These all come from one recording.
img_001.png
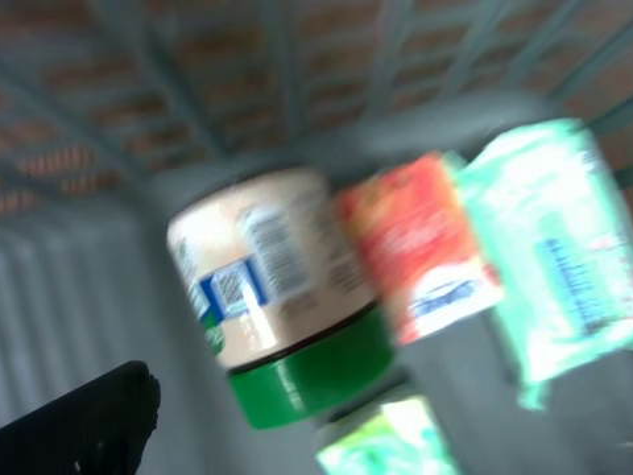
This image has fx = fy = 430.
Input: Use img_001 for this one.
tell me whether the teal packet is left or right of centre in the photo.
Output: right
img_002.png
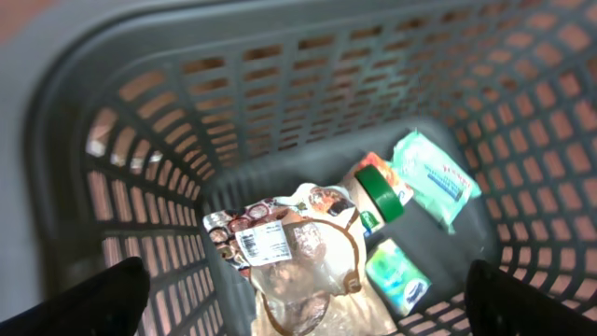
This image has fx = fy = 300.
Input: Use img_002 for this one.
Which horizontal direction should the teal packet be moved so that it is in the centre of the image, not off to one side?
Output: left
